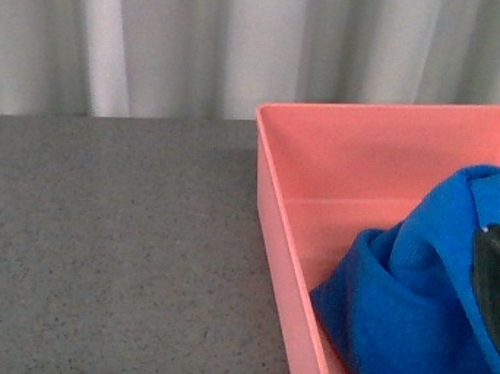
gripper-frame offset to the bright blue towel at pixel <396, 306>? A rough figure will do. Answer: 14 centimeters right, then 23 centimeters down, then 19 centimeters forward
